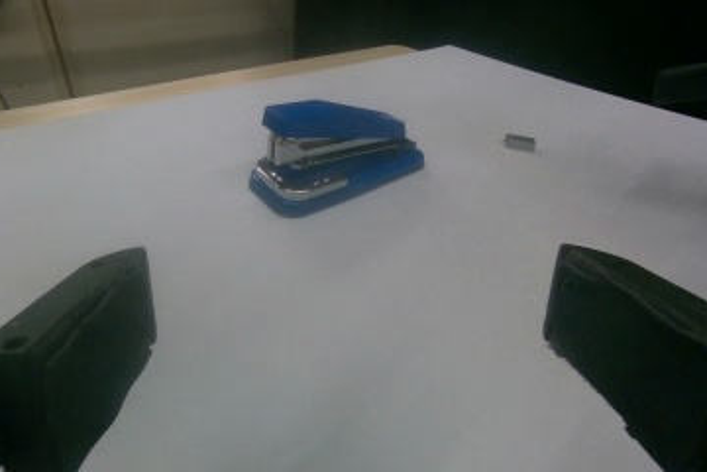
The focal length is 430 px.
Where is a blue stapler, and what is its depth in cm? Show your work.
Location: (342, 150)
Edges: (336, 105), (336, 201)
Size in pixels = 201 - 105 = 96 px
Physical size ≈ 6.2 cm
Depth = focal length × physical size / size in pixels = 430 × 6.2 / 96 = 27.8 cm
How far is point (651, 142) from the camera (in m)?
0.400
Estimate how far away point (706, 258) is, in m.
0.264
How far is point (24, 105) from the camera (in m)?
1.270
